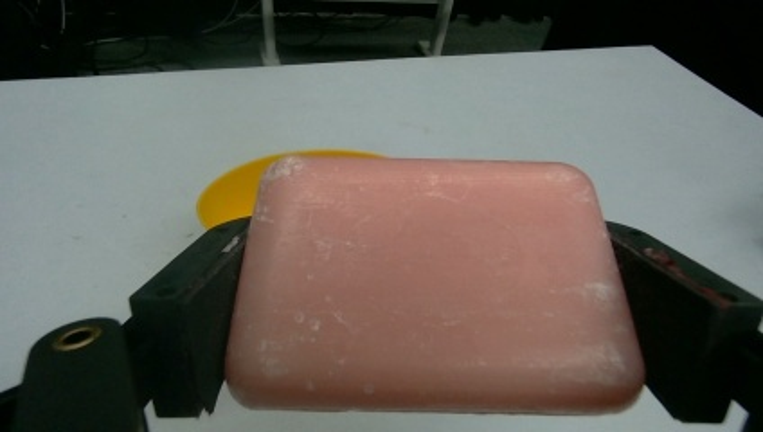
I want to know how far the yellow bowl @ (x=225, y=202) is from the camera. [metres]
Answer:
0.203m
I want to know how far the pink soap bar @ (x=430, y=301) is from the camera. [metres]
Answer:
0.072m
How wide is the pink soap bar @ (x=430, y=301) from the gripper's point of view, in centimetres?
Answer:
5.0cm
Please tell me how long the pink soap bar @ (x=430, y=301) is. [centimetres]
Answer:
7.4cm
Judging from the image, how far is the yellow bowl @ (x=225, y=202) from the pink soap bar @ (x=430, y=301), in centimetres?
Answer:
16.1cm
